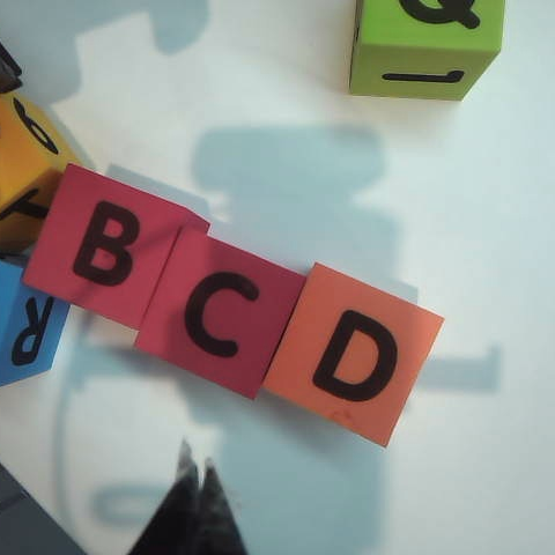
**Question:** Which direction, as seen by the camera, would carry the lime-green cube at (417, 49) toward the red block at (109, 234) rather than away from it: left or right?
**Answer:** left

**Question:** Picture this frame reflected across its vertical center line. On which side of the red block at (109, 234), left or right, does the lime-green cube at (417, 49) land?
**Answer:** left

